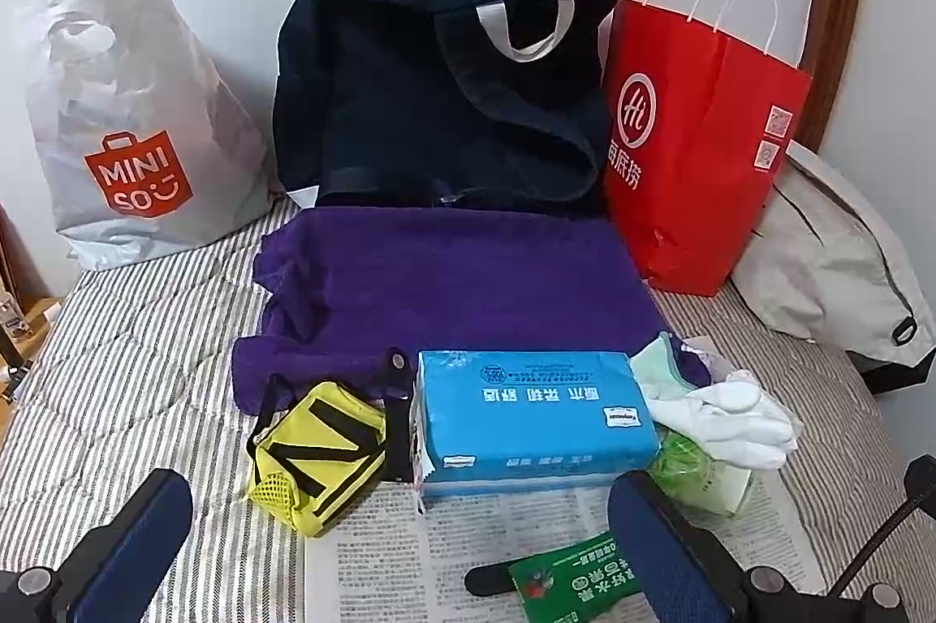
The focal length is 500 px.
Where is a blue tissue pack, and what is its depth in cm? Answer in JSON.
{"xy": [497, 420], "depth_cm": 29.6}
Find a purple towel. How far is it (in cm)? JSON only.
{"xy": [361, 281], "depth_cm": 46.3}
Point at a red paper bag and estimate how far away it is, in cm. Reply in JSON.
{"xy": [704, 109], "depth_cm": 35.0}
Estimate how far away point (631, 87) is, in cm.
45.6
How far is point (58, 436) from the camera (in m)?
0.335
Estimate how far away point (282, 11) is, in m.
0.482
